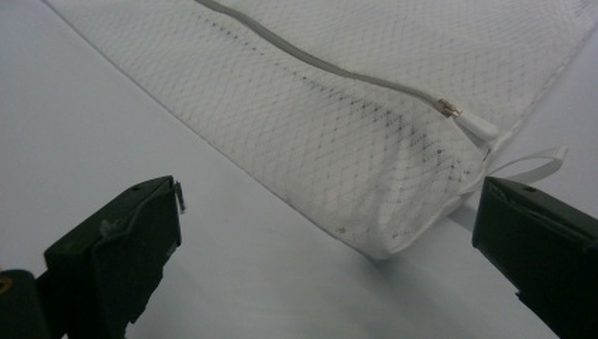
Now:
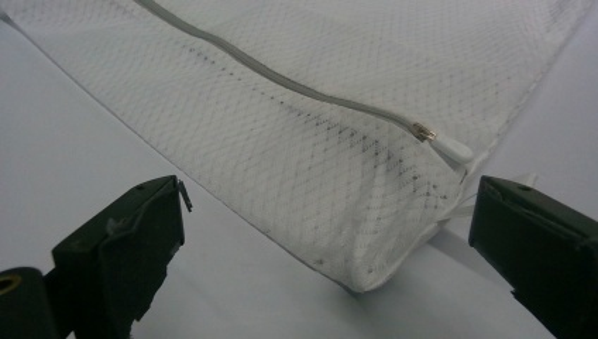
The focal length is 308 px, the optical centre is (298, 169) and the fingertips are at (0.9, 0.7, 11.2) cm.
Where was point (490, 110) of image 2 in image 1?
[515, 91]
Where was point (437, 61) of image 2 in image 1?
[463, 42]
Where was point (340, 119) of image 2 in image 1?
[364, 94]
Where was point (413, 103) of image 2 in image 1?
[437, 82]
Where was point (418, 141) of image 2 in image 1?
[443, 117]
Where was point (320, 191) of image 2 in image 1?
[343, 162]
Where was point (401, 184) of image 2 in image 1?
[425, 157]
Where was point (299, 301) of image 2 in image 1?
[321, 267]
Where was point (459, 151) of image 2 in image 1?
[483, 128]
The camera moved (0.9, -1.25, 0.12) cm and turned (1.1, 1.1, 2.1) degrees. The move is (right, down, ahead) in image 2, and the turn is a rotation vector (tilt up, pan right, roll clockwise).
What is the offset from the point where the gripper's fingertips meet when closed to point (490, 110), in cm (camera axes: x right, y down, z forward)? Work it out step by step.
Same point in image 1: (515, 91)
Lens distortion: small
Without the rotation = (515, 91) rotated by (-1.1, -1.1, -2.1) degrees = (502, 91)
Disparity in y = 91 - 110 = -19 px
Pixels from centre = 91 - 169 = -78 px
Depth = (focal length · move down - pixels from centre · move ahead) / disparity = (308 · (-1.25) - (-78) · 0.12) / (-19) = (-385 - (-9.36)) / (-19) = -375.64 / (-19) = 19.8 cm
Right of the camera ≈ 12.5 cm
Down from the camera ≈ -3.8 cm
Offset = (right, down, depth) - fingertips = (12.5, -3.8, 19.8) - (0.9, 0.7, 11.2) = (11.6, -4.5, 8.6) cm
Between the fingers? no
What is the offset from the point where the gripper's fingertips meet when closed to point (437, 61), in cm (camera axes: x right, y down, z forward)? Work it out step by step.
Same point in image 1: (463, 42)
Lens distortion: small
Without the rotation = (463, 42) rotated by (-1.1, -1.1, -2.1) degrees = (450, 44)
Disparity in y = 44 - 61 = -17 px
Pixels from centre = 44 - 169 = -125 px
Depth = (focal length · move down - pixels from centre · move ahead) / disparity = (308 · (-1.25) - (-125) · 0.12) / (-17) = (-385 - (-15)) / (-17) = -370 / (-17) = 21.8 cm
Right of the camera ≈ 10.0 cm
Down from the camera ≈ -7.7 cm
Offset = (right, down, depth) - fingertips = (10.0, -7.7, 21.8) - (0.9, 0.7, 11.2) = (9.1, -8.4, 10.6) cm
Between the fingers? no
